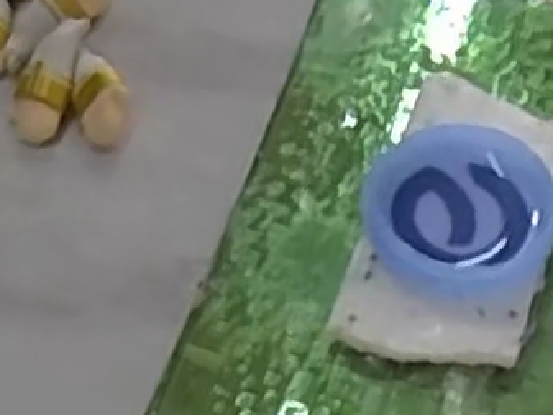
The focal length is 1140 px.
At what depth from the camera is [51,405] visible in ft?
0.515

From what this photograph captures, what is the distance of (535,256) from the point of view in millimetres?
158

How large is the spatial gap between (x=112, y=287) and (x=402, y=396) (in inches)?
1.80

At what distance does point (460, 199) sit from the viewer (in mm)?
165

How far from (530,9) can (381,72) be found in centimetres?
2.9

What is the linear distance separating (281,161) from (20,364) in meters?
0.049

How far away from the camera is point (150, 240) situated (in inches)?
6.71

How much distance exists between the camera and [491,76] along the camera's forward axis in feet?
0.591

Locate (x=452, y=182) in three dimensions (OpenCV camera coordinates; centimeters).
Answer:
(2.5, -0.4, 16.7)

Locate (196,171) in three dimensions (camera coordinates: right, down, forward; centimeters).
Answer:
(-1.3, -0.6, 17.8)

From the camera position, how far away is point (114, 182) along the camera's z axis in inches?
6.95

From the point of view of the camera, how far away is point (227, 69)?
0.621 feet

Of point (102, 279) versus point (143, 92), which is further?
point (143, 92)

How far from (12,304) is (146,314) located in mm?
20

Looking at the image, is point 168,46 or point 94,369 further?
point 168,46

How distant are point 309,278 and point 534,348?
3.2cm

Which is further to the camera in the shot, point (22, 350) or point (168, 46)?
point (168, 46)

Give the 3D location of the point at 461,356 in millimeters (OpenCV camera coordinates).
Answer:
(25, 20, 152)

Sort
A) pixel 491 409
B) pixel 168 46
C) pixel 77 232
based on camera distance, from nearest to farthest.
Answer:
1. pixel 491 409
2. pixel 77 232
3. pixel 168 46

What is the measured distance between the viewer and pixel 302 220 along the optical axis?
0.544 feet

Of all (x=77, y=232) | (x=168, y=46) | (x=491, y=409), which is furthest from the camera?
(x=168, y=46)

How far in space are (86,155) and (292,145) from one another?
0.033 m

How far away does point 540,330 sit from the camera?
15.5cm
